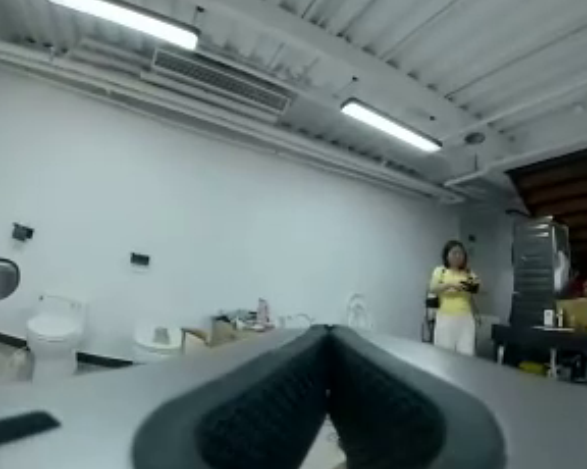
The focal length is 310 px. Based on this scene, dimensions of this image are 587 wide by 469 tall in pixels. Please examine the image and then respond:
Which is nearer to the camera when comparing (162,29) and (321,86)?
(162,29)

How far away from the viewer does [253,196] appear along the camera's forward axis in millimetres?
3428

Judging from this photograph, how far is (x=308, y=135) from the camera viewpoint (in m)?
3.805

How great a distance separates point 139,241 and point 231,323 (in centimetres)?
118.4

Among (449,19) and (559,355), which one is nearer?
(449,19)

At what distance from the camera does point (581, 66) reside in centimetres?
157.9

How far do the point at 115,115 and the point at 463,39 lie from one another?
333.1 centimetres

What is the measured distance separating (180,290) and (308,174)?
1.976 meters

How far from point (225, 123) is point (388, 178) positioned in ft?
7.178

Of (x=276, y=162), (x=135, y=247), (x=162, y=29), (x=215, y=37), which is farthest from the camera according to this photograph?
(x=276, y=162)

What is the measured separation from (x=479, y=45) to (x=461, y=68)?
300mm

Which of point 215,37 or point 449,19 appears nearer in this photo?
point 449,19

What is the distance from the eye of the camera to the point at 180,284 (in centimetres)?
306.6

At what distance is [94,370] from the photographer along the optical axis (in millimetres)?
2568

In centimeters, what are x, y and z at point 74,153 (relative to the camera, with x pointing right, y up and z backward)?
(-219.4, 70.8, -268.7)

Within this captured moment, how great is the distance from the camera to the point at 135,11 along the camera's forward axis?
5.371 ft

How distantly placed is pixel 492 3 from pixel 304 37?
51.92 inches

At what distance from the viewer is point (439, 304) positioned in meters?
2.817

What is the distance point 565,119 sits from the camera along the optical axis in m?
2.291

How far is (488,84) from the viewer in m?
2.147

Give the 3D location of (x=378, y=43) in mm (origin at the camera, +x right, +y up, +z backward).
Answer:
(633, 1454, -1995)

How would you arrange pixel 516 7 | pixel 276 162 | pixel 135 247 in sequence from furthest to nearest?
pixel 276 162 > pixel 135 247 > pixel 516 7

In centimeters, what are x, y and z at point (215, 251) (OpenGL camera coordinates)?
(-81.8, -19.0, -322.7)
